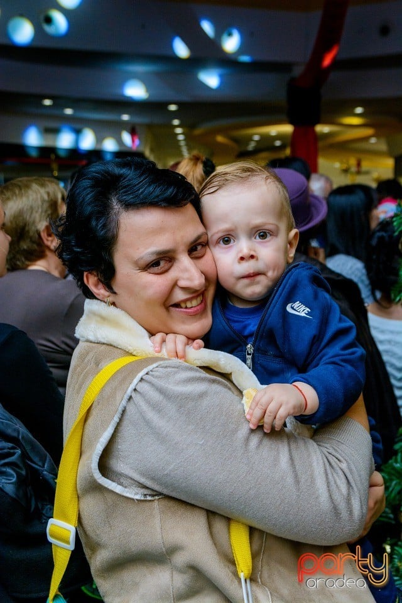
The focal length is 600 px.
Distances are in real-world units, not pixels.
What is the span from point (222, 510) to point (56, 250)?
2.34ft

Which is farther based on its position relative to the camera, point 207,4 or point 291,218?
point 207,4

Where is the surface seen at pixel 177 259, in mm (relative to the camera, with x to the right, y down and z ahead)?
(-50, -89, 1271)

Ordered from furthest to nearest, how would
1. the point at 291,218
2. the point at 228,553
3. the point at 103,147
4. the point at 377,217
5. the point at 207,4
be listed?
the point at 103,147 > the point at 207,4 > the point at 377,217 > the point at 291,218 > the point at 228,553

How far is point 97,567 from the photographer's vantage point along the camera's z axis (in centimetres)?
120

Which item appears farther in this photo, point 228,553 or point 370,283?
point 370,283

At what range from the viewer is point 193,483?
3.47 feet

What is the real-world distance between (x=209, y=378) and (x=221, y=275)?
1.18 ft

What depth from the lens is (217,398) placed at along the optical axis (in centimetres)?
110

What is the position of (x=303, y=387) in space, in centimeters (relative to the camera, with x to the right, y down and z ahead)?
(20, 17, 117)

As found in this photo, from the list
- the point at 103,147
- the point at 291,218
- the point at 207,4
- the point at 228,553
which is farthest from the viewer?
the point at 103,147

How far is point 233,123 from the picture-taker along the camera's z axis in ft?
44.0

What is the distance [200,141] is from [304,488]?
50.0 feet

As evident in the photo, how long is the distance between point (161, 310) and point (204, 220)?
0.28 m

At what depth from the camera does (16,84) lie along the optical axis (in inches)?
419

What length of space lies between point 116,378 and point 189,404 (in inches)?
6.2

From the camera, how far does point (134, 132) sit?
1367cm

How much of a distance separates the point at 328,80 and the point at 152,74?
338cm

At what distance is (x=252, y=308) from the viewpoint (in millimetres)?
1442

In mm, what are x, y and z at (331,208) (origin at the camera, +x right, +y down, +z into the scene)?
(777, -554, 3582)

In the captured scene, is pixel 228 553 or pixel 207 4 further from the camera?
pixel 207 4

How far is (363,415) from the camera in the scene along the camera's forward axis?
1311mm

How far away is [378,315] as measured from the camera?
10.5 feet
